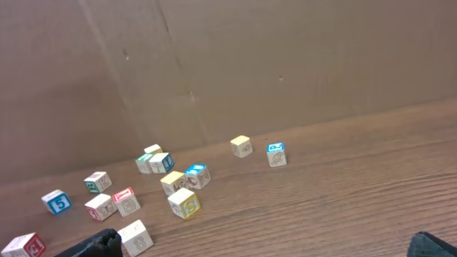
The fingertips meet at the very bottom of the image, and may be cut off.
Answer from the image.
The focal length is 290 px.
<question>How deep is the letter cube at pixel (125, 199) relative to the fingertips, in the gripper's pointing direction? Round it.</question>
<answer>Roughly 12in ahead of the tips.</answer>
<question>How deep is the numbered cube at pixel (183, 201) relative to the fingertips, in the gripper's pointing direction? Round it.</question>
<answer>Roughly 10in ahead of the tips.</answer>
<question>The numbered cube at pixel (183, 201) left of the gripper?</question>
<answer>Yes.</answer>
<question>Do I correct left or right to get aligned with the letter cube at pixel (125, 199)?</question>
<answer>Left, I think.</answer>
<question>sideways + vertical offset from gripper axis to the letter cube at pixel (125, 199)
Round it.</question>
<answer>Shift 9in left and 8in down.</answer>
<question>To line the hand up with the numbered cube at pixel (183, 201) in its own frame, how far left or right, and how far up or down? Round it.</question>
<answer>The gripper should go 5in left and 7in down.</answer>
